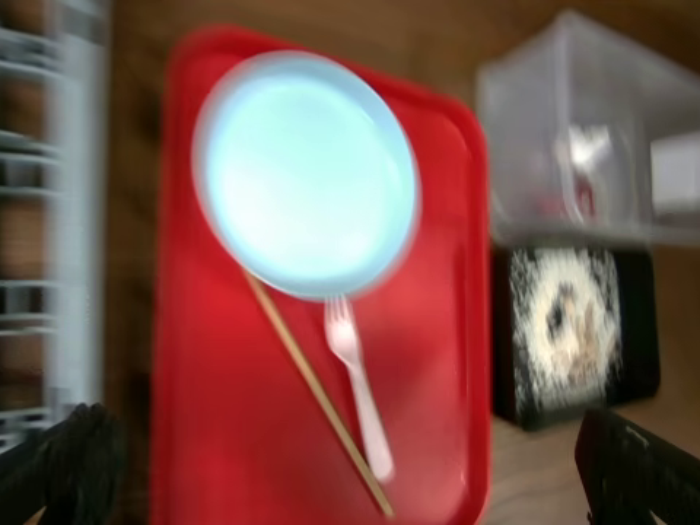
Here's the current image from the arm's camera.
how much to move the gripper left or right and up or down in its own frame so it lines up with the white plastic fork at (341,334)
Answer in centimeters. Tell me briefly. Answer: Go 0.7 centimeters to the left and 14.3 centimeters down.
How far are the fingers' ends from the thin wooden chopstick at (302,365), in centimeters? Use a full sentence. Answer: Distance from the claw tips to the thin wooden chopstick at (302,365) is estimated at 27.1 centimeters.
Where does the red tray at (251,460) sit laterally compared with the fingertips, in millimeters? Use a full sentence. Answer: The arm's lateral step to align the jaws with the red tray at (251,460) is 70 millimeters to the left.
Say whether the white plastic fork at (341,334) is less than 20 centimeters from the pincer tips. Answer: No
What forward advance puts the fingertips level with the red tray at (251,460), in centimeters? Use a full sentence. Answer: The approach-axis offset between the TCP and the red tray at (251,460) is 17.0 centimeters.
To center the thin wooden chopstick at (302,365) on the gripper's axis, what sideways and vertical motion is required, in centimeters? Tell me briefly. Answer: It's 3.6 centimeters to the left and 15.6 centimeters down.
